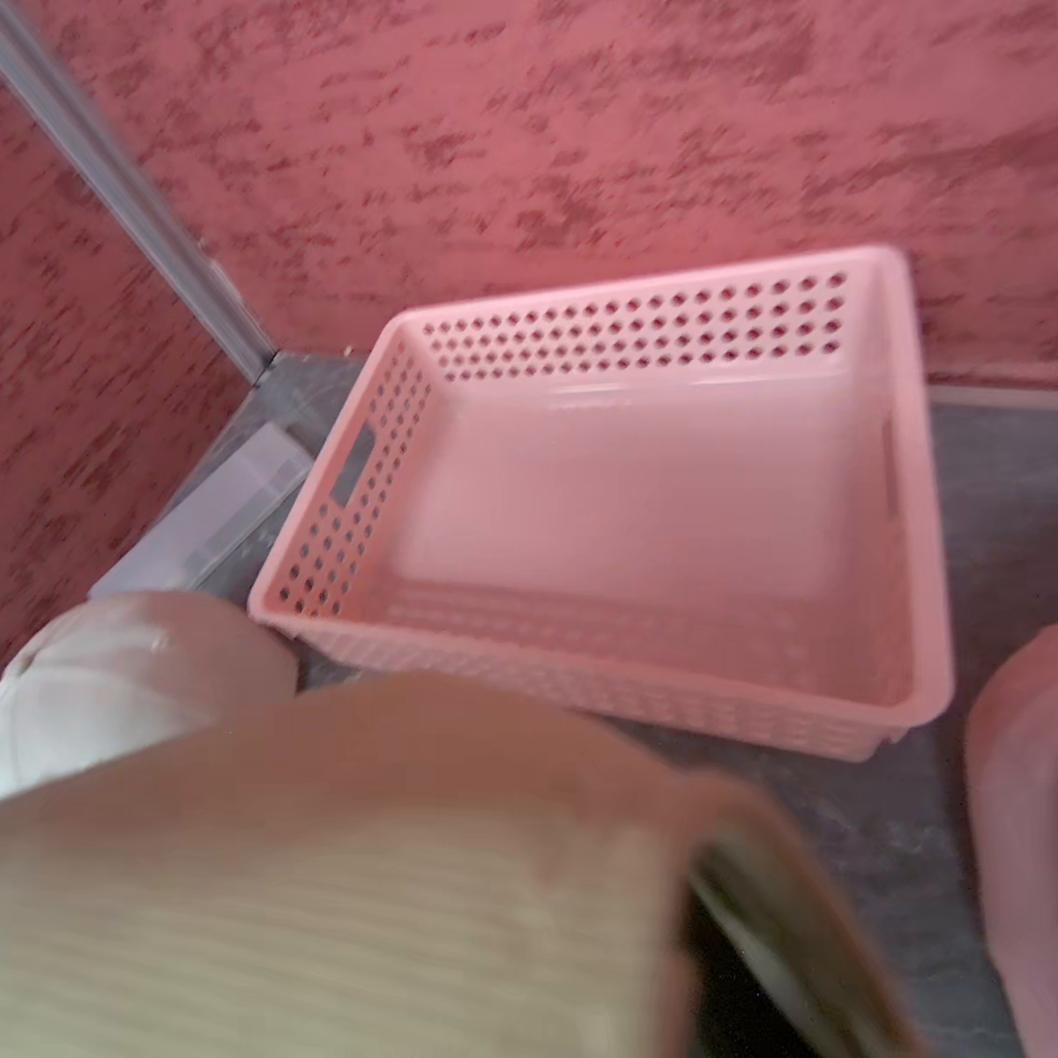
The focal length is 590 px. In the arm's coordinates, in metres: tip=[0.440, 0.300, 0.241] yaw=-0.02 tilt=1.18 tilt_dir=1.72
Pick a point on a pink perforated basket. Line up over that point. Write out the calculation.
Pink perforated basket: pixel (617, 509)
Going straight down, the gripper lands at: (681, 973)
Gap right in the image ≈ 0.006 m, after correcting for the viewing angle (in raw pixels, the point is left of the landing spot)
Gap up in the image ≈ 0.232 m
Image right, in the arm's axes = (cos(yaw), sin(yaw)) = (cos(-0.02), sin(-0.02)) = (1.000, -0.020)
Image up, in the arm's axes = (-sin(yaw), cos(yaw)) = (0.020, 1.000)
Move = gap right × image right + gap up × image up = 0.006 × (1.000, -0.020) + 0.232 × (0.020, 1.000) = (0.011, 0.232) m
Target = tip + move = (0.440, 0.300) + (0.011, 0.232) = (0.451, 0.532) m
Length of the move = √(0.011² + 0.232²) = 0.232 m
Lined up before moving (within 0.02 m)? 0.232 ≥ 0.02, so no
